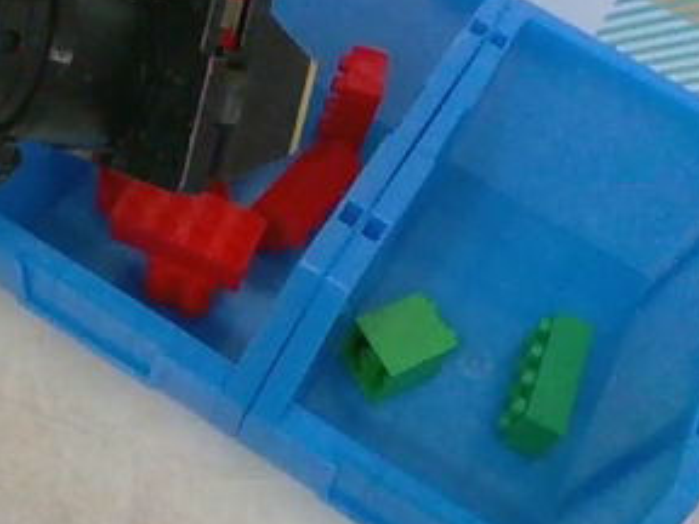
### Now find how far the surface at (1, 221) is from the surface at (241, 217). (in millimetres) Reply in plain English.
The surface at (241, 217) and the surface at (1, 221) sit about 103 millimeters from each other.

### Is the surface at (95, 285) more distant from the camera than 200 millimeters? Write 1 for yes and 0 for no.
1

### Judging from the image, how far is the surface at (117, 437) from the surface at (622, 469) in millimetres? Reply in plain English.
Going straight from the surface at (117, 437) to the surface at (622, 469) covers 212 millimeters.

